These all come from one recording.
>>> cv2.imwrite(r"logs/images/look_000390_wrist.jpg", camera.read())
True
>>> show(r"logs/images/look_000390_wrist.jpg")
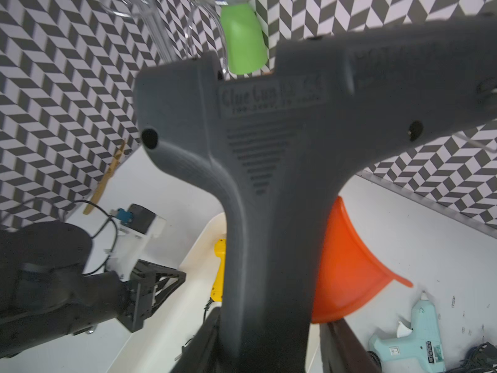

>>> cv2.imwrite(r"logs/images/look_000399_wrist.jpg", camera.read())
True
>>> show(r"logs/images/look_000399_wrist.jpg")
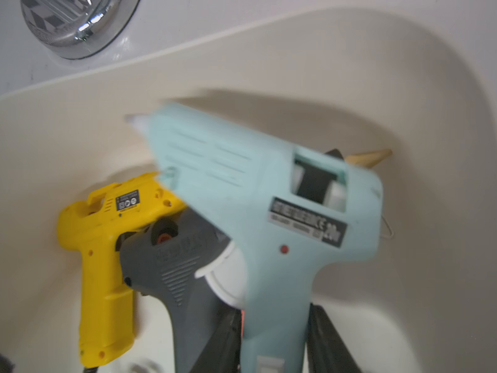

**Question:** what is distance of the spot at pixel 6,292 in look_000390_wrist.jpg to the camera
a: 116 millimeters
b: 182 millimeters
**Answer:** b

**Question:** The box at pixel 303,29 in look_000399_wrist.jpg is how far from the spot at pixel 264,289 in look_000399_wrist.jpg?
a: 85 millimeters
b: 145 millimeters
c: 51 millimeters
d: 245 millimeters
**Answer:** a

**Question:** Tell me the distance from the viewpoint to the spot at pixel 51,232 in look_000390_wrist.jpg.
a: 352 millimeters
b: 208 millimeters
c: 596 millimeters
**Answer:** b

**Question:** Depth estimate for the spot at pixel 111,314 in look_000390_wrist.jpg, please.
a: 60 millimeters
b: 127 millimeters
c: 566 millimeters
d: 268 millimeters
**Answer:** d

